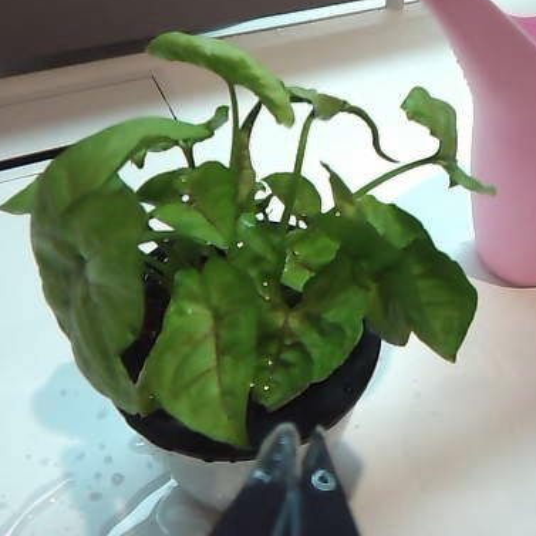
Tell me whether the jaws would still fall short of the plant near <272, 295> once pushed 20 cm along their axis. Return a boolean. false
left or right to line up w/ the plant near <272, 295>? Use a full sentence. Compared with the jaws, the plant near <272, 295> is off to the left.
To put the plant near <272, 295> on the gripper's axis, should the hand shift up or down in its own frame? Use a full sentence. In the gripper frame, the vertical direction toward the plant near <272, 295> is down.
